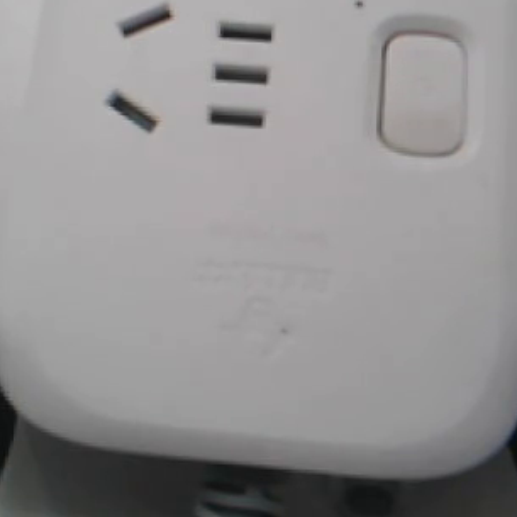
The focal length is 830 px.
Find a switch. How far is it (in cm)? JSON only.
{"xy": [421, 121], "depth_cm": 11.4}
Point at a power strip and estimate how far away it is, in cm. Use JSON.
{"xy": [270, 243], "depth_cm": 10.8}
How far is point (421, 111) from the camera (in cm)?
11.4
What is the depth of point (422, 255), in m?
0.107
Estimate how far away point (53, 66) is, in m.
0.119
